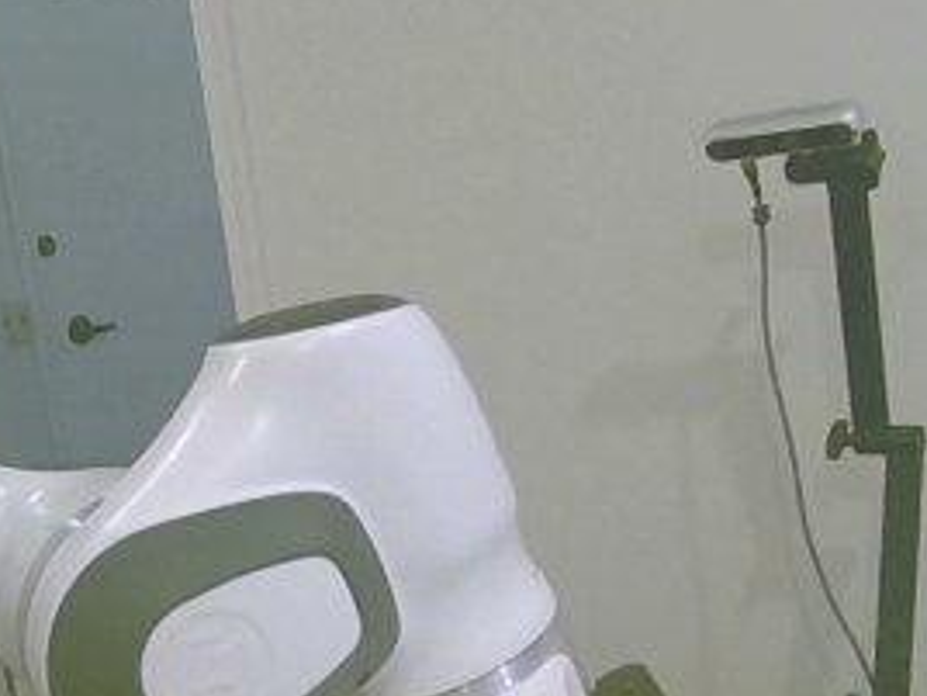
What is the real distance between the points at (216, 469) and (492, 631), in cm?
10.8
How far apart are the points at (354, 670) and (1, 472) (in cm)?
17.0
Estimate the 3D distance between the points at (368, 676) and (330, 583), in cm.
3.7
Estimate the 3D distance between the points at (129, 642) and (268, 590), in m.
0.04
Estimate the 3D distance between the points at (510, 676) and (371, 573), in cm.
6.6
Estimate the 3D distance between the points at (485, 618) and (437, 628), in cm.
1.7
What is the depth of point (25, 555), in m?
0.47
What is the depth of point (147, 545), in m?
0.40
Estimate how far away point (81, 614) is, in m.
0.40
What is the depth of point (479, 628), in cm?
45.0
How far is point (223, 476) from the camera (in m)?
0.42
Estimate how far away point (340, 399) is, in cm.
42.4
